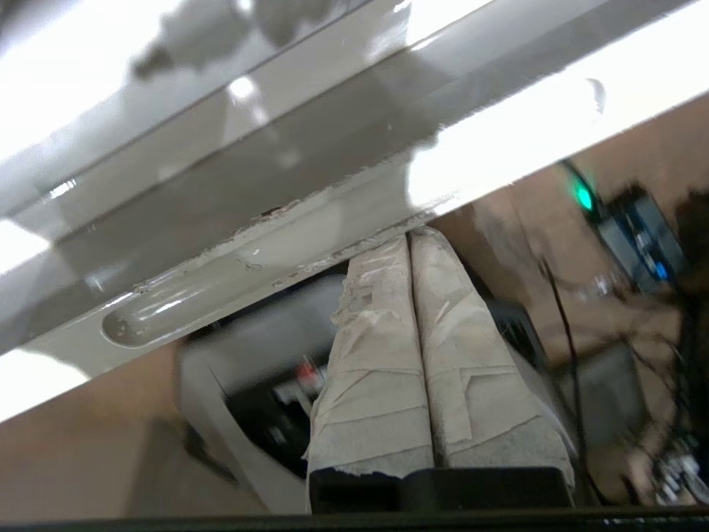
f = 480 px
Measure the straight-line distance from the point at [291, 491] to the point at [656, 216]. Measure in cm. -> 78.1 cm
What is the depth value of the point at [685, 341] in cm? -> 104.0 cm
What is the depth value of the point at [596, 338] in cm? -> 101.8 cm
